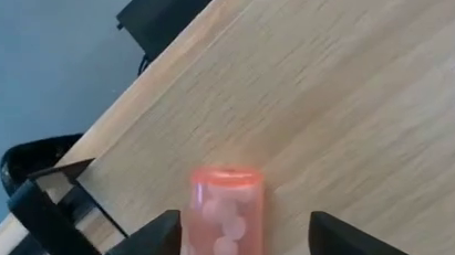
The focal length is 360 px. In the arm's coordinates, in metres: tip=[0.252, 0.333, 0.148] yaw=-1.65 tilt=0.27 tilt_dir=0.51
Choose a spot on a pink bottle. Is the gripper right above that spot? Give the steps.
Pink bottle: pixel (225, 234)
Spot straight below the gripper: (252, 227)
Offset right in the image ≈ -0.008 m
Offset up in the image ≈ -0.002 m
Image right, in the arm's axes = (cos(yaw), sin(yaw)) = (cos(-1.65), sin(-1.65)) = (-0.079, -0.997)
Image up, in the arm's axes = (-sin(yaw), cos(yaw)) = (0.997, -0.079)
Move = offset right × image right + offset up × image up = -0.008 × (-0.079, -0.997) + (-0.002) × (0.997, -0.079) = (-0.001, 0.008) m
Goal = tip + move = (0.252, 0.333) + (-0.001, 0.008) = (0.251, 0.341) m
Length of the move = √((-0.001)² + 0.008²) = 0.008 m
Lined up (within 0.02 m)? 0.008 < 0.02, so yes
